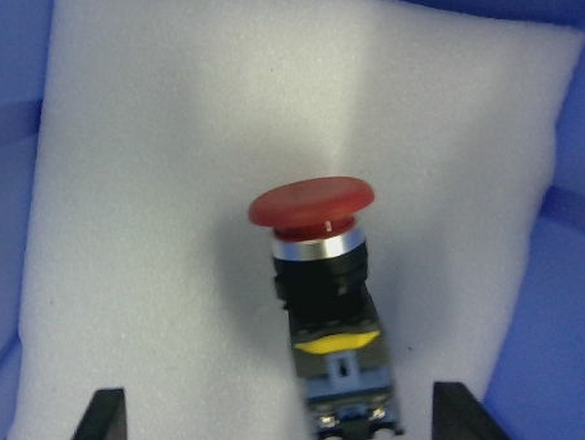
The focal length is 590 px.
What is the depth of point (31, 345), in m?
0.209
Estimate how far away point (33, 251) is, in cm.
20.3
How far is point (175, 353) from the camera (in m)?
0.212
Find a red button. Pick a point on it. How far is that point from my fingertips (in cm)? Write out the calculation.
Where the fingertips would meet: at (276, 406), depth ≈ 16.0 cm
Red button: at (308, 210), depth ≈ 17.2 cm
Forward = object depth - fingertip depth = 17.2 - 16.0 = 1.2 cm
Right of the fingertips ≈ 1.0 cm
Down from the fingertips ≈ -5.2 cm
Total distance = √(forward² + right² + down²) = √(1.2² + 1.0² + (-5.2)²) = 5.4 cm
